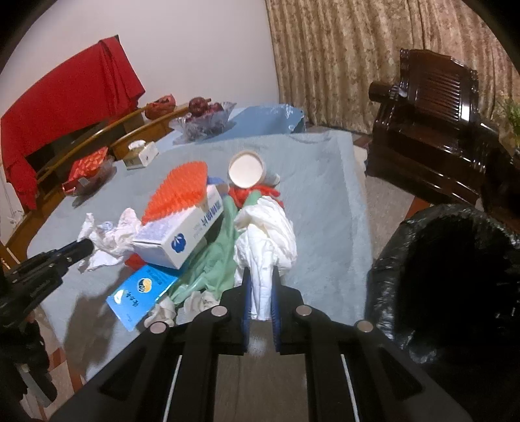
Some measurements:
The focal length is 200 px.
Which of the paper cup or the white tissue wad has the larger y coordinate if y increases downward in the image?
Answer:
The white tissue wad.
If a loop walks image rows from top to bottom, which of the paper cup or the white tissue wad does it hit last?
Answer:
The white tissue wad.
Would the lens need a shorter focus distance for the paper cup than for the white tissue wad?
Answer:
No.
